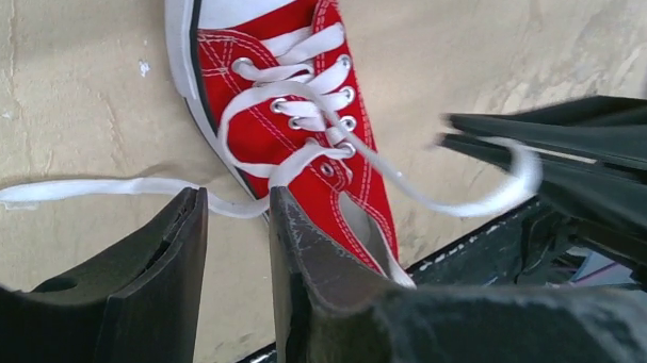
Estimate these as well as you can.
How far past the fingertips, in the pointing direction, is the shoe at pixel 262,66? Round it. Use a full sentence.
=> Looking down the gripper's axis, the fingertips are behind the shoe at pixel 262,66 by 0.08 meters.
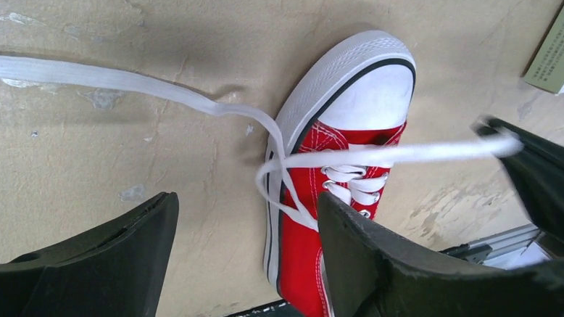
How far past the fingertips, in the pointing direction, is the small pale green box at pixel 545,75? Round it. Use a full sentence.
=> Looking down the gripper's axis, the fingertips are behind the small pale green box at pixel 545,75 by 0.16 meters.
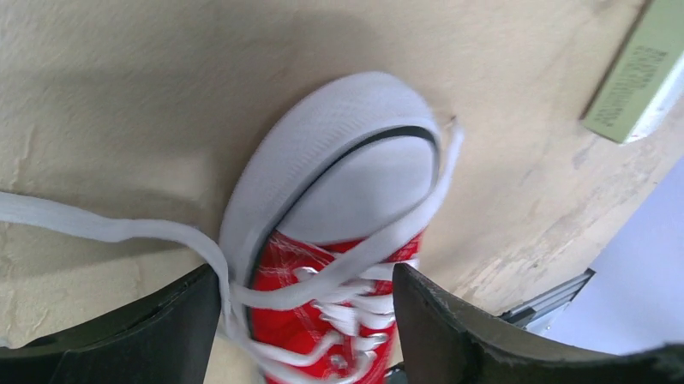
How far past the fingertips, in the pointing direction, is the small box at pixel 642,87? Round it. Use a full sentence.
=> Looking down the gripper's axis, the fingertips are behind the small box at pixel 642,87 by 0.14 meters.
